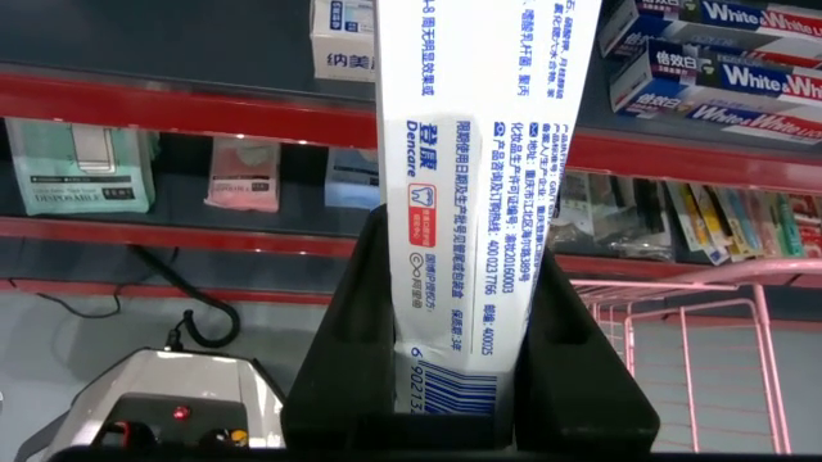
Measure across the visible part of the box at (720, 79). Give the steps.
Actual span: about 6.0 cm
Edges: (713, 125), (725, 55)
Apparent span = sqrt((725 - 713)^2 + (125 - 55)^2) = 71 px
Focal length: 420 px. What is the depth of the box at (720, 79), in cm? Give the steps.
Depth = focal length * actual span / apparent span = 420 * 6.0 / 71 = 35.5 cm
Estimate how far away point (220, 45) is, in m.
0.329
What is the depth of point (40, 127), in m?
0.635
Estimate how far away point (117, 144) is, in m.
0.647
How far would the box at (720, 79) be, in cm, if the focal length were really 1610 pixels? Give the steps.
Depth = focal length * actual span / apparent span = 1610 * 6.0 / 71 = 136.1 cm
